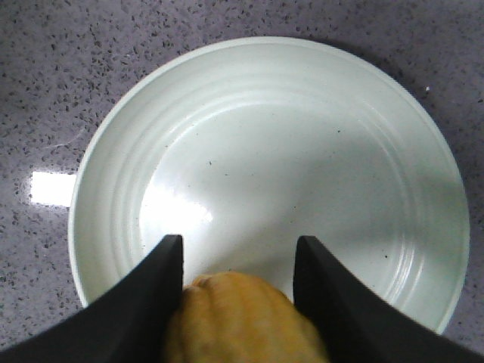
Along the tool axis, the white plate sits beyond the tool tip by 93 mm.
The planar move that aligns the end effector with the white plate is 7 mm right and 11 mm up.
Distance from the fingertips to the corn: 32 mm.
